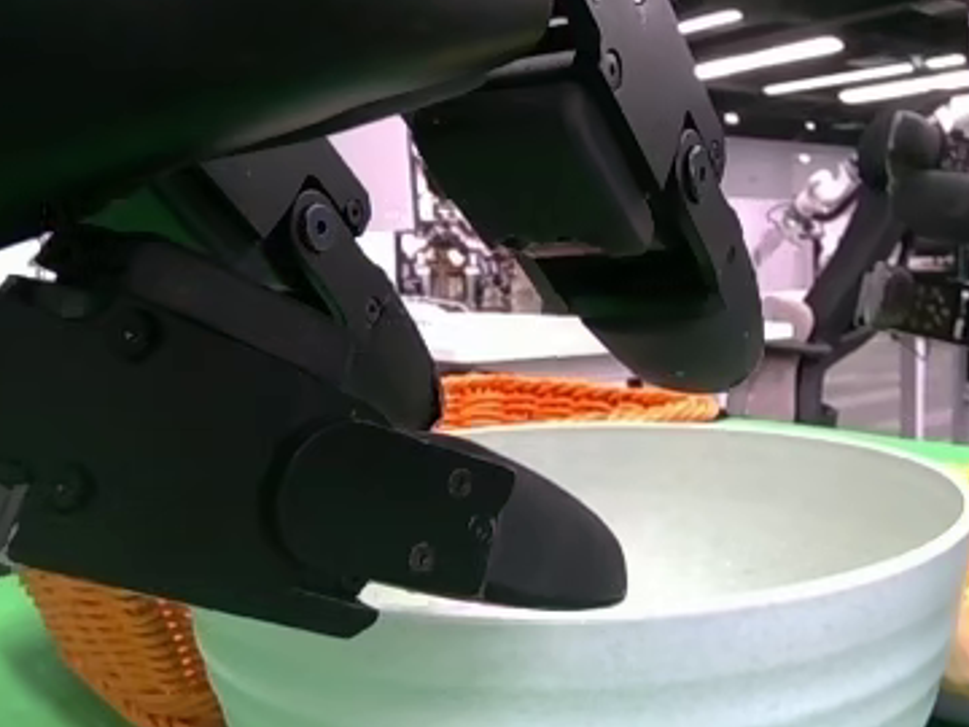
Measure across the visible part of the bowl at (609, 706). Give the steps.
True size ≈ 14.6 cm
Opposite edges: (213, 685), (935, 685)
Apparent size = 935 − 213 = 722 px
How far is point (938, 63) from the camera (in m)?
6.894
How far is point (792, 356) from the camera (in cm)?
202.3
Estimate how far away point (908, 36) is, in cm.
685.3
